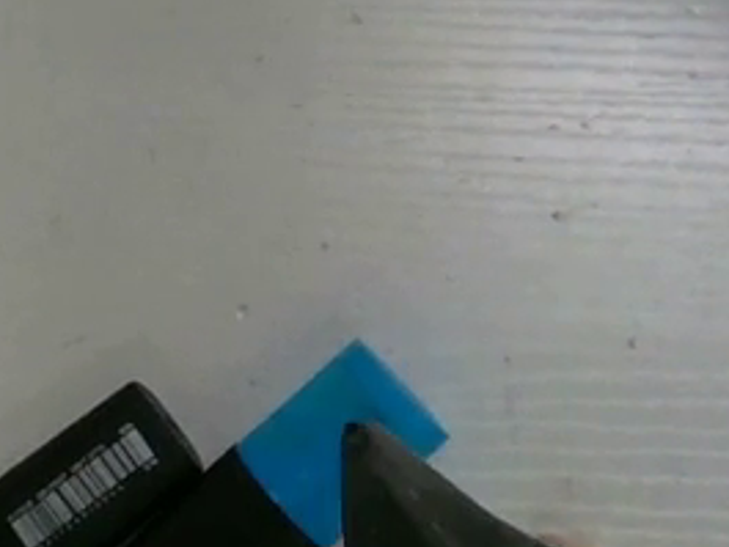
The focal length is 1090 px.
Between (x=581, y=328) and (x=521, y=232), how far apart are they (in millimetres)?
22

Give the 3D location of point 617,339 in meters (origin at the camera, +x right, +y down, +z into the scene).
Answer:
(0.047, 0.013, 0.215)

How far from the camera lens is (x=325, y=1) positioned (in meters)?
0.22

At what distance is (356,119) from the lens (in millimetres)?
222

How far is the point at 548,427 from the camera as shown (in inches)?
8.43

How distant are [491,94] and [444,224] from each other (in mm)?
27

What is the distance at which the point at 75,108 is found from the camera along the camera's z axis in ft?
0.74

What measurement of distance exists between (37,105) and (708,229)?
0.14 meters

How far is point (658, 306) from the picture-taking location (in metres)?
0.21

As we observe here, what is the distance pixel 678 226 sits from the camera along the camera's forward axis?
0.708 ft

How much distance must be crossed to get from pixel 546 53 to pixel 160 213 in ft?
0.27

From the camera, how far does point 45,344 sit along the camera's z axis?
0.730 ft

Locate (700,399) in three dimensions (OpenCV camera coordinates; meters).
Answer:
(0.061, 0.024, 0.213)

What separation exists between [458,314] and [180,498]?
2.56 inches

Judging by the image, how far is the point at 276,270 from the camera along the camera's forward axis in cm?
22.0

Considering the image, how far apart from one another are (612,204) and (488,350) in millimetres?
36

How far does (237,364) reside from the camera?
21.9 centimetres

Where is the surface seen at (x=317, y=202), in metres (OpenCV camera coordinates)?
(-0.010, -0.014, 0.221)
